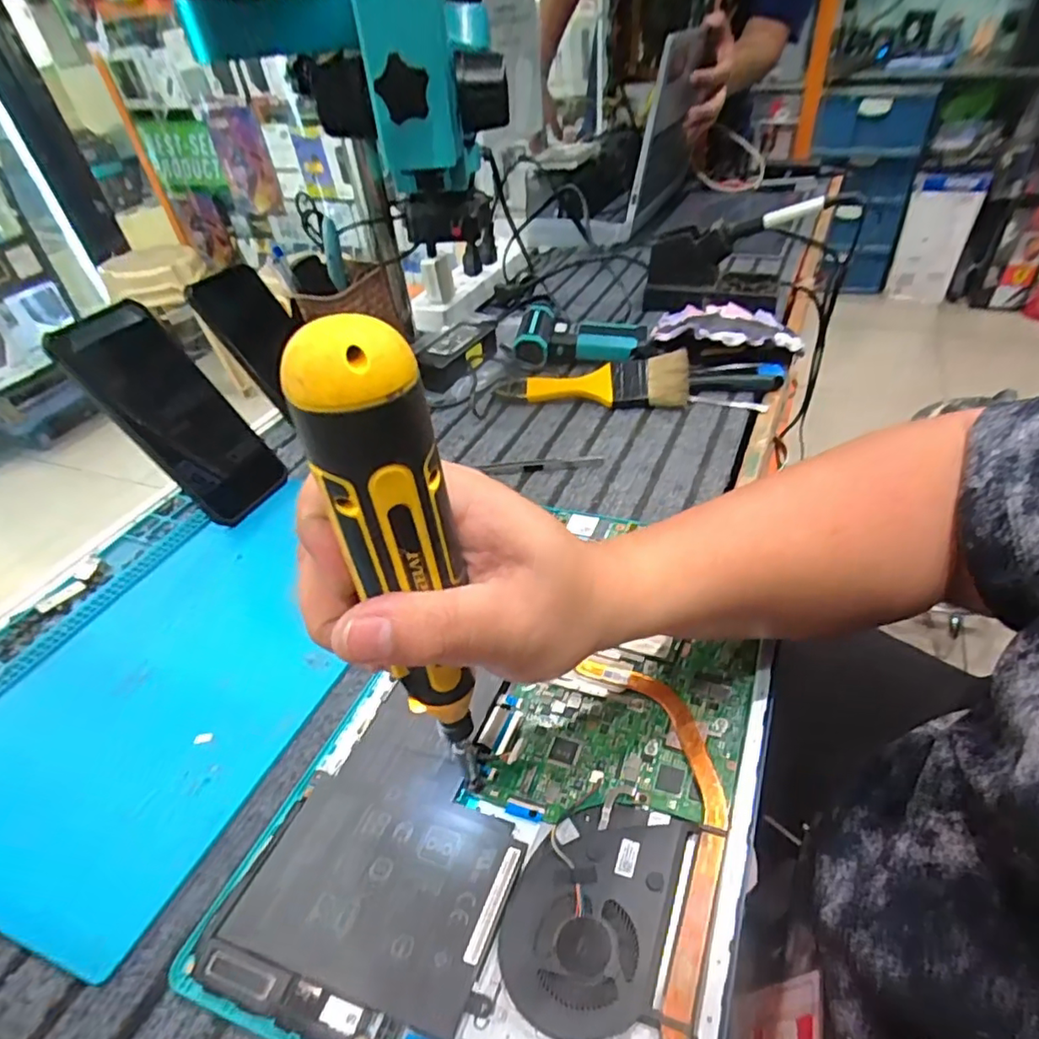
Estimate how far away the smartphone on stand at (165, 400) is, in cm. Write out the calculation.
Opposite edges: (85, 317), (261, 504)
Actual size ≈ 19.4 cm
Size in the image = sqrt((261 - 85)^2 + (504 - 317)^2) = 257 px
Focal length ≈ 600 px
Distance from the camera = focal length * actual size / size in the image = 600 * 19.4 / 257 = 45.3 cm
